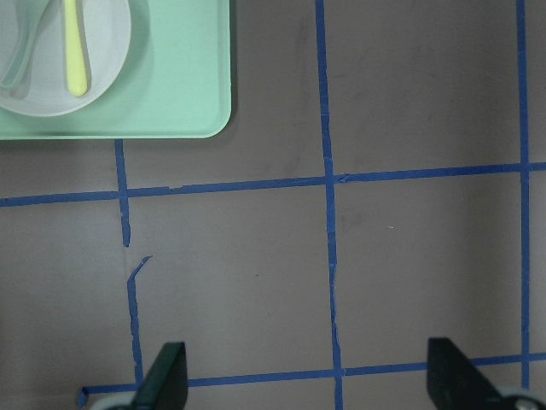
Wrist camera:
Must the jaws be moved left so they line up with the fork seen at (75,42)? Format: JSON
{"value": true}

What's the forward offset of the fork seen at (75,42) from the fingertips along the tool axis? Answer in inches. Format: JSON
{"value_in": 12.0}

